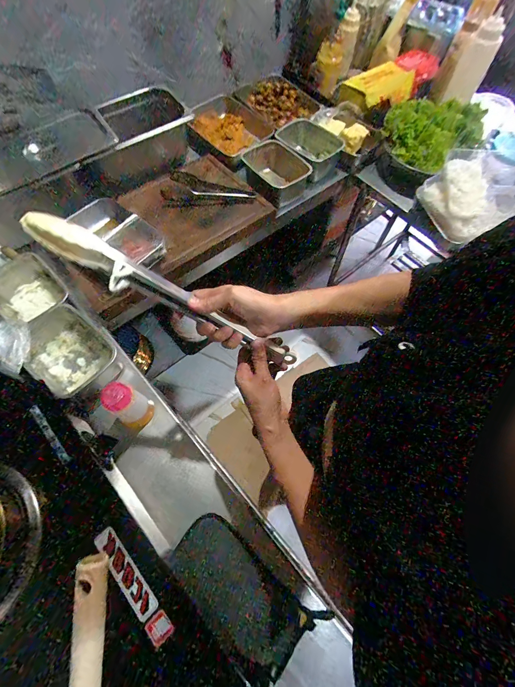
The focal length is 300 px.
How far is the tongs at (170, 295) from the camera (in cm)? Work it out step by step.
Endpoints: (22, 216), (286, 366)
Actual size ≈ 39.1 cm
Size in the image = √((286 − 22)² + (366 − 216)²) = 304 px
Depth = focal length × actual size / size in the image = 300 × 39.1 / 304 = 38.6 cm
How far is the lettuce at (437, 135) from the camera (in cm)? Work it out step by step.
Endpoints: (382, 131), (483, 131)
Actual size ≈ 26.3 cm
Size in the image = 483 − 382 = 101 px
Depth = focal length × actual size / size in the image = 300 × 26.3 / 101 = 78.1 cm
